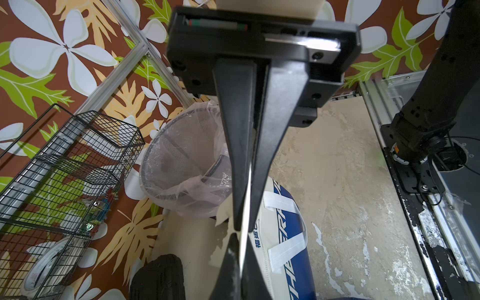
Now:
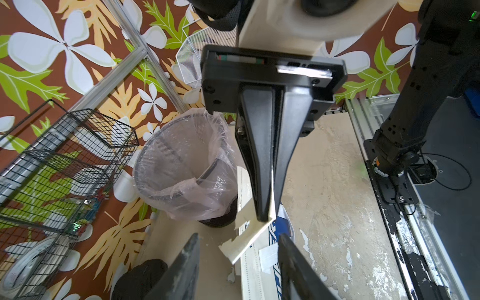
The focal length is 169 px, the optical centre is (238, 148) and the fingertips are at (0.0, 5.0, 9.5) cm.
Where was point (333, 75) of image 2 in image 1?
[343, 47]
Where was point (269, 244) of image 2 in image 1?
[280, 242]
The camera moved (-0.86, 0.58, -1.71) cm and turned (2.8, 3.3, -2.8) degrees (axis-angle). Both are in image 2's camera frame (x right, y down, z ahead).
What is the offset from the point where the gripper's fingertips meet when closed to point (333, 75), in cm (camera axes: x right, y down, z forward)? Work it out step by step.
Same point in image 1: (343, 47)
Lens distortion: small
With the camera's turn undone = (343, 47) rotated by (-2.8, -3.3, 2.8) degrees = (332, 66)
Shift in y = 66 - 75 = -9 px, too small to triangulate
Depth by eye ~ 12.0 cm
Right of the camera ~ 6.8 cm
Down from the camera ~ -4.9 cm
Offset = (right, down, depth) - fingertips = (6.8, -4.9, 12.0) - (0.0, 5.0, 9.5) = (6.8, -9.9, 2.5) cm
Between the fingers? no
